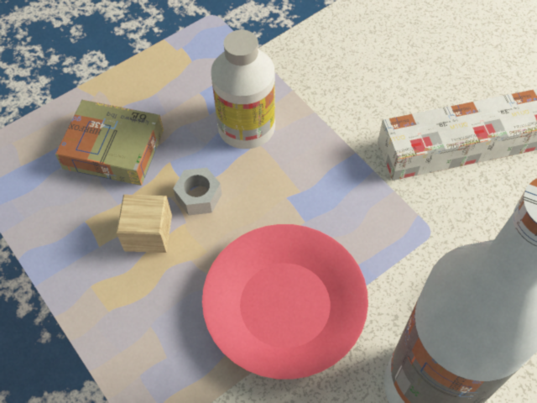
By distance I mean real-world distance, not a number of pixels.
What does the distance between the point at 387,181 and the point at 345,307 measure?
0.470ft

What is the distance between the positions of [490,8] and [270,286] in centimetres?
42.3

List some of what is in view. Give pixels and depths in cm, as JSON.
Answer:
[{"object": "plate", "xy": [285, 301], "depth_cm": 60.2}, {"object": "block", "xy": [144, 223], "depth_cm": 60.3}]

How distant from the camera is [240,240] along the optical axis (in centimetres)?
61.4

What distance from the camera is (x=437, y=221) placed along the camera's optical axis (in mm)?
645

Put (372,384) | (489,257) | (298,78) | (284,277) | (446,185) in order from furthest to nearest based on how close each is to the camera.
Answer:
(298,78) → (446,185) → (284,277) → (372,384) → (489,257)

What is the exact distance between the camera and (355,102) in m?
0.717

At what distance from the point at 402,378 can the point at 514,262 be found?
19.3 centimetres

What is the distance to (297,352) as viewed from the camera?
1.888 ft

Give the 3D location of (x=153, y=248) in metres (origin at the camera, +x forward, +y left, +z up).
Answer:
(0.624, 0.105, -0.043)

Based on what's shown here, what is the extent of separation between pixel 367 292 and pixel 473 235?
12.6 centimetres

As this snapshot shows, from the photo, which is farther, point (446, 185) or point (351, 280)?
point (446, 185)

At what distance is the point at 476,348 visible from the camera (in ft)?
1.262

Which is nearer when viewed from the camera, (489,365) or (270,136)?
(489,365)

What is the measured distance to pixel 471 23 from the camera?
2.527 ft

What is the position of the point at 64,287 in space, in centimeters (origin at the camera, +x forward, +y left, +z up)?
(61.6, 18.3, -7.7)

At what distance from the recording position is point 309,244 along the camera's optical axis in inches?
24.32

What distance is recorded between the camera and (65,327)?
0.597 meters
